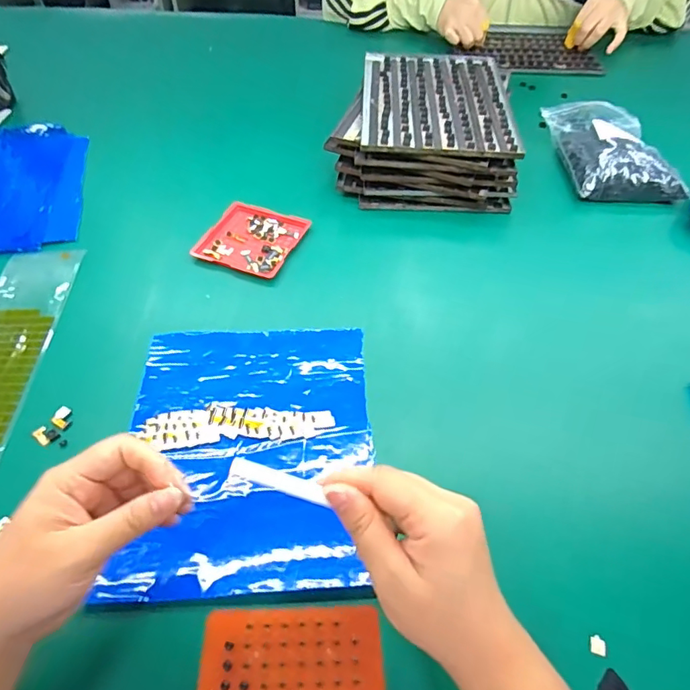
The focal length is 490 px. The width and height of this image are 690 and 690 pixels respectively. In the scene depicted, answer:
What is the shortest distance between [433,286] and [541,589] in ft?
0.941

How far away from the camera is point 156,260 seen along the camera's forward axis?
0.531 metres

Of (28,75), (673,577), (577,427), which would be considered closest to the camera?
(673,577)

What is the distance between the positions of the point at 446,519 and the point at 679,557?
237 millimetres

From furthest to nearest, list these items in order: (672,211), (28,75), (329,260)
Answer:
(28,75) > (672,211) > (329,260)

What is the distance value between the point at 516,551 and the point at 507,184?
1.333 ft

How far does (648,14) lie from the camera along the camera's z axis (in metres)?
0.874

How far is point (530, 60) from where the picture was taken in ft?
2.811

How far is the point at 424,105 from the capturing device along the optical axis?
611mm

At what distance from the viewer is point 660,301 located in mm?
519

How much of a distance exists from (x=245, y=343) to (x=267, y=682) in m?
0.278

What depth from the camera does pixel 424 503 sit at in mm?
235

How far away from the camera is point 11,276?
503mm

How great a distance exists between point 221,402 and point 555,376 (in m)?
0.289

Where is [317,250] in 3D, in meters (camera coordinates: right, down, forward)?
(-0.030, -0.103, 0.540)

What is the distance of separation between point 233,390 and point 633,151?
555mm

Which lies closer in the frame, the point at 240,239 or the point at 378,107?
the point at 240,239

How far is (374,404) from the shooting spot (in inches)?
16.50

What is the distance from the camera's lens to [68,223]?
565 mm

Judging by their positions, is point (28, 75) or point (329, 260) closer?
point (329, 260)

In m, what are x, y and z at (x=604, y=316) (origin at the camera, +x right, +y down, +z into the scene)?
(0.249, -0.027, 0.475)

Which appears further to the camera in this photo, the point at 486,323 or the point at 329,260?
the point at 329,260

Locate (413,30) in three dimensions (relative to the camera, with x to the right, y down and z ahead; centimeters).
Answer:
(12.5, -57.1, 89.7)
